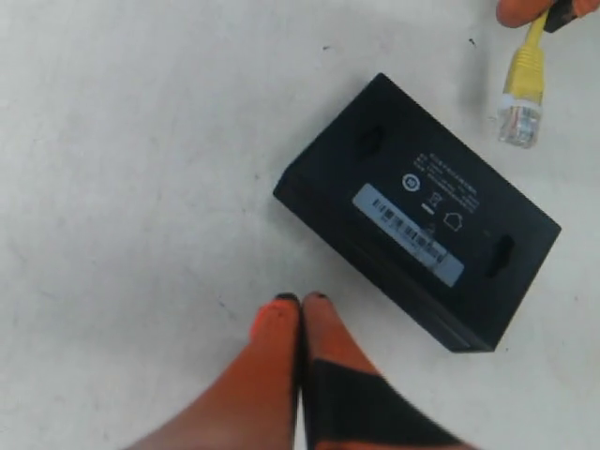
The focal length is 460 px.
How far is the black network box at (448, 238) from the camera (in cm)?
13.6
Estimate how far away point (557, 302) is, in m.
0.171
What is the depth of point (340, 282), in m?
0.153
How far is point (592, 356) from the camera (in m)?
0.167
